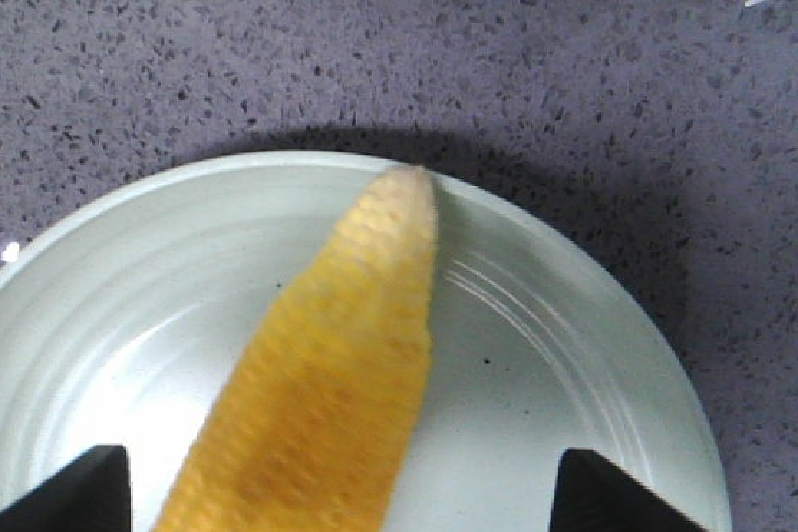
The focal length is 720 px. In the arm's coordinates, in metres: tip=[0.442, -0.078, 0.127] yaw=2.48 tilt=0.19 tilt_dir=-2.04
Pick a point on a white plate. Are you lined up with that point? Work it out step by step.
White plate: pixel (108, 337)
Going straight down, the gripper lands at: (352, 461)
Error right in the image: about -0.062 m
Error up in the image: about 0.014 m
Image right, in the arm's axes = (cos(yaw), sin(yaw)) = (cos(2.48), sin(2.48)) = (-0.789, 0.614)
Image up, in the arm's axes = (-sin(yaw), cos(yaw)) = (-0.614, -0.789)
Move = error right * image right + error up * image up = -0.062 * (-0.789, 0.614) + 0.014 * (-0.614, -0.789) = (0.040, -0.049) m
Target = tip + move = (0.442, -0.078) + (0.040, -0.049) = (0.482, -0.127) m
Distance to move = sqrt(0.040^2 + (-0.049)^2) = 0.063 m
Lined up (within 0.02 m)? 0.063 >= 0.02, so no
